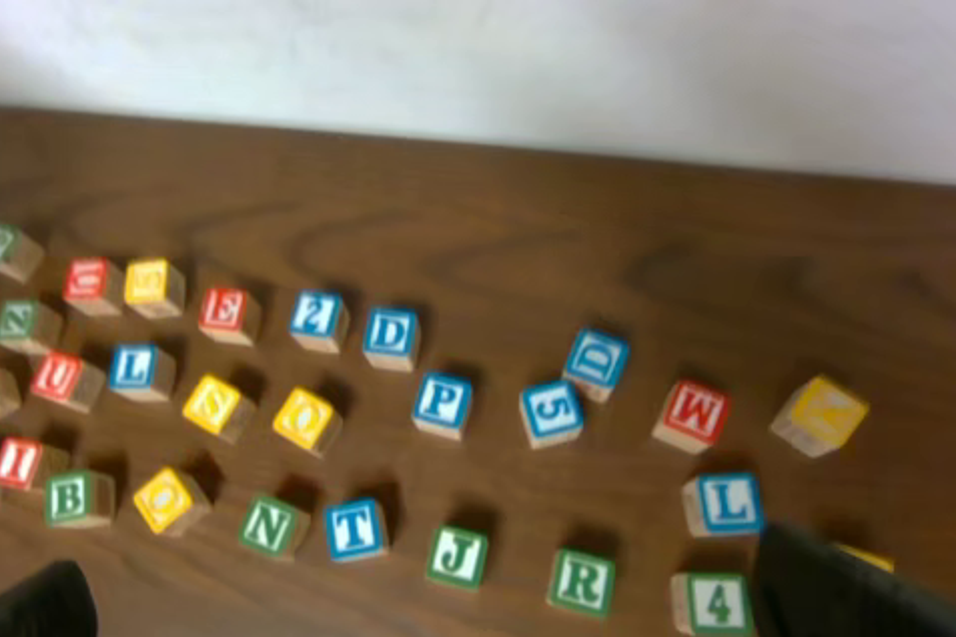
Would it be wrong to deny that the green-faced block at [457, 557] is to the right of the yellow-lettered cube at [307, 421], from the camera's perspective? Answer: yes
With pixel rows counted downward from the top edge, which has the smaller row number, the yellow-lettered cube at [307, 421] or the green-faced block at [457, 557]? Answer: the yellow-lettered cube
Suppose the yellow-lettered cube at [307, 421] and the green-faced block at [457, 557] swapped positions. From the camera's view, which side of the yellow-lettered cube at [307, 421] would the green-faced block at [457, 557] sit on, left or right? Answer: left
